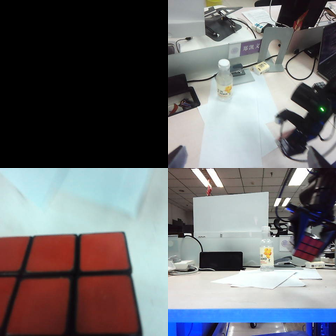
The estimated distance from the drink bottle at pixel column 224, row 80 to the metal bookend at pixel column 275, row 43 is 579 millimetres.
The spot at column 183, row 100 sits 686 millimetres from the camera.
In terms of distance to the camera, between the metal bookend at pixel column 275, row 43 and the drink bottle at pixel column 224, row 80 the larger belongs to the metal bookend.
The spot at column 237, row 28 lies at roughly 1018 millimetres from the camera.
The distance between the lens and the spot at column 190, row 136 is 591 millimetres.
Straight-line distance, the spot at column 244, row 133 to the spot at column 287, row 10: 781 millimetres.
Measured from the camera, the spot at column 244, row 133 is 621 millimetres away.
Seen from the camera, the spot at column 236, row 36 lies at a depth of 975 millimetres.
